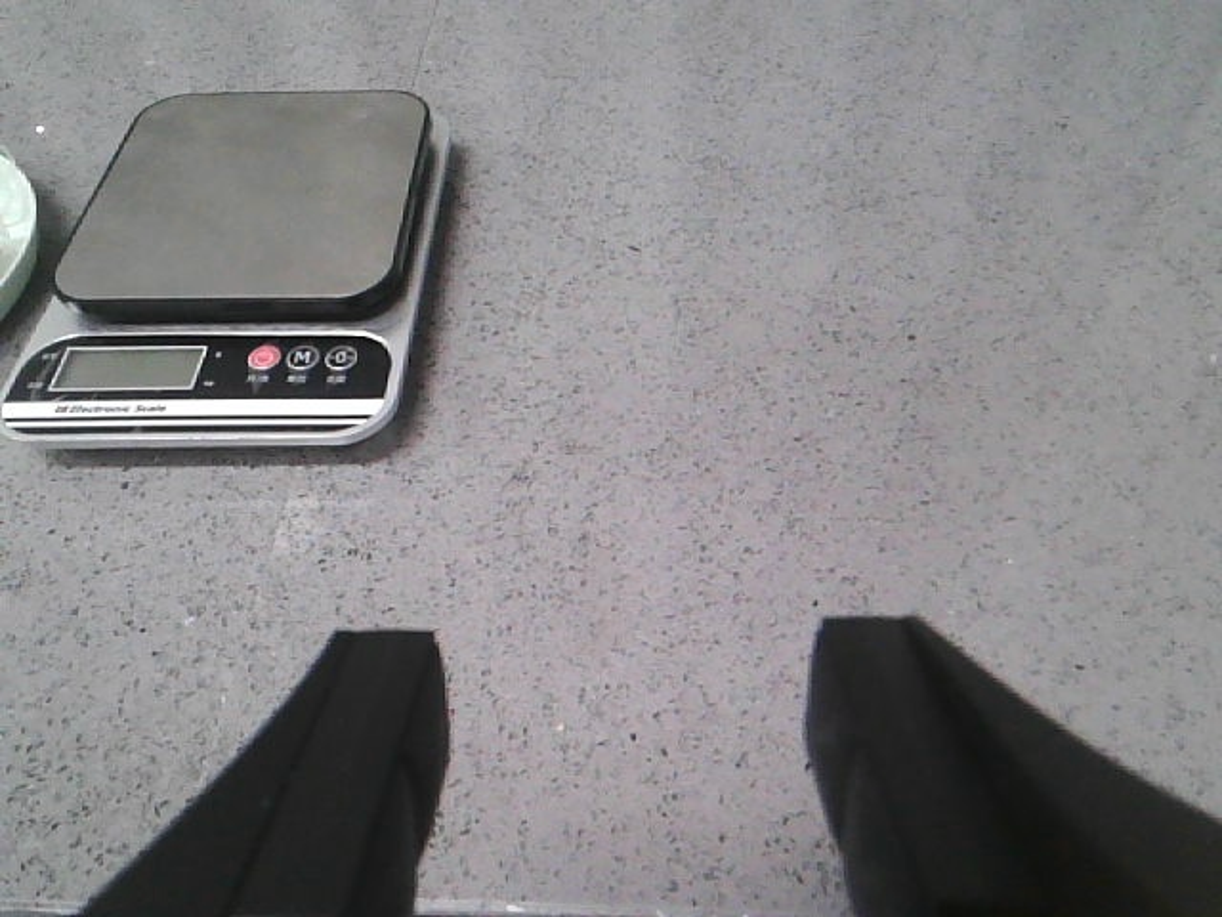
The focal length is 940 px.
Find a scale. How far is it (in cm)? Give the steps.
Position in the image: (235, 304)
Edge pixels: (56, 270), (424, 270)
Size in pixels = 424 - 56 = 368 px
Real size ≈ 14.1 cm
Distance from the camera = focal length · real size / size in pixels = 940 · 14.1 / 368 = 36.0 cm
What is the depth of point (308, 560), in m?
0.328
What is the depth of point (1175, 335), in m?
0.382
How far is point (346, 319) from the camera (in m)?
0.368
